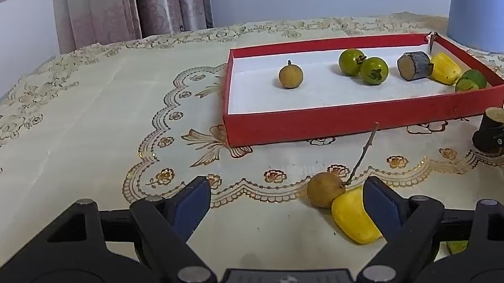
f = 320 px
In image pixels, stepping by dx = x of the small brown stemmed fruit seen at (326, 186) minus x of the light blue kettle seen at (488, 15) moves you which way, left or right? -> Left
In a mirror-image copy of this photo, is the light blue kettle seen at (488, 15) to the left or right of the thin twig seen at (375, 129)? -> Left
